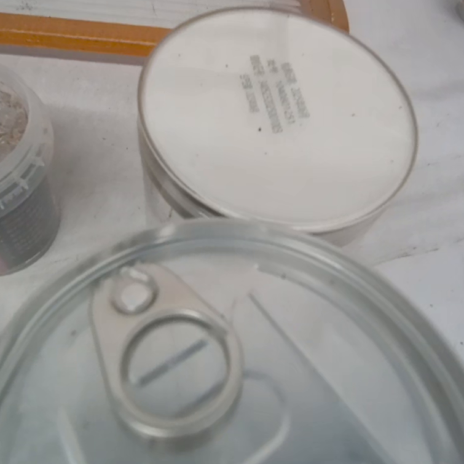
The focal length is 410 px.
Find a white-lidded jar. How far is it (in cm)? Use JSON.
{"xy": [277, 114], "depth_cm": 12.5}
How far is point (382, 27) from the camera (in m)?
0.33
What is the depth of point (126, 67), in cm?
26.7
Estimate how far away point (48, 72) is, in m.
0.26
